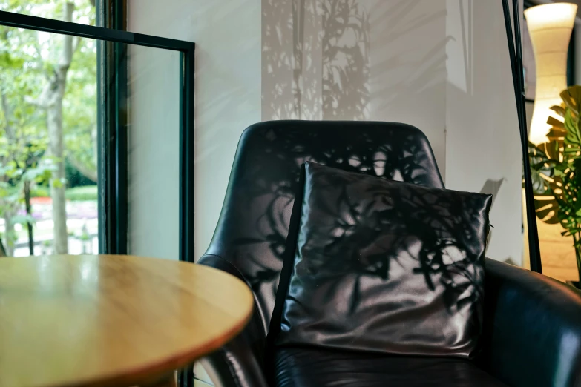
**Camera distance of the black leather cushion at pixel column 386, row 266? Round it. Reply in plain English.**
It's 1.9 m away.

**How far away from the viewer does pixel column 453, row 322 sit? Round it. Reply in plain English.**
It's about 1.8 m away.

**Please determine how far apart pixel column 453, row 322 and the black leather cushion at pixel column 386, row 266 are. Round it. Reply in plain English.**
Best guess: 0.2 m.

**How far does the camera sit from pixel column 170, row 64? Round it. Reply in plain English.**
Roughly 2.8 m.

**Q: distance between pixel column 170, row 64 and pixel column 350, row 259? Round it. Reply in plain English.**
Straight line: 1.2 m.

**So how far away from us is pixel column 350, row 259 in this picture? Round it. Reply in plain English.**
1.9 m from the camera.

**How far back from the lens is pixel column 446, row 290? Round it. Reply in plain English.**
Estimated at 1.9 m.

